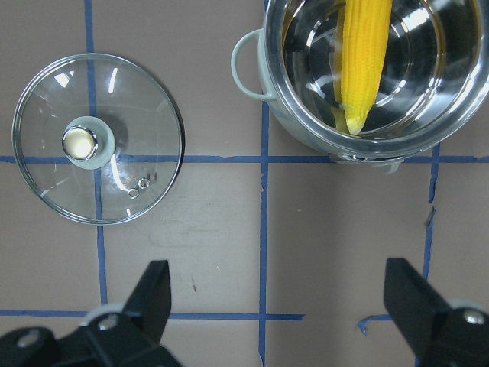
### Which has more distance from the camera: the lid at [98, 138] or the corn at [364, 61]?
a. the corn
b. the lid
b.

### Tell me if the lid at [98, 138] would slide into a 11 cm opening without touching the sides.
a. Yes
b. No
b.

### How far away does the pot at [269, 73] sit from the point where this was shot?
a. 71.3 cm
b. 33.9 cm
b.

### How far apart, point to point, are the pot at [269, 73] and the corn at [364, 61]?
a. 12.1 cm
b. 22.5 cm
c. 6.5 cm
a.

